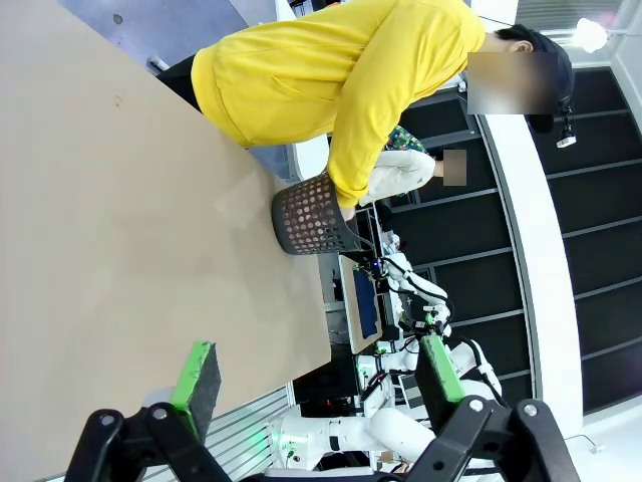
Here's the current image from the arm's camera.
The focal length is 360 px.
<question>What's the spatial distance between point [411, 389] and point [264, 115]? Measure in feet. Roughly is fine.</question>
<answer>Around 9 feet.</answer>
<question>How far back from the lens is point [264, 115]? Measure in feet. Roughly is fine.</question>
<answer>Around 3 feet.</answer>
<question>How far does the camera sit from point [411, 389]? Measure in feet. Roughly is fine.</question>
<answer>Around 10 feet.</answer>
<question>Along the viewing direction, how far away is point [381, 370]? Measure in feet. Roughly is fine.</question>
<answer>Around 7 feet.</answer>
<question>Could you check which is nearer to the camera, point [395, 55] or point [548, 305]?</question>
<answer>Point [395, 55].</answer>
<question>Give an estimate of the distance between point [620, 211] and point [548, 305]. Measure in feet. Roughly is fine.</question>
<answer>Around 5 feet.</answer>
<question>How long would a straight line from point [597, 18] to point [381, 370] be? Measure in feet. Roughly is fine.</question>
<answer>Around 15 feet.</answer>
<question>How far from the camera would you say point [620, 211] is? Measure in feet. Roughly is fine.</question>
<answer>Around 10 feet.</answer>
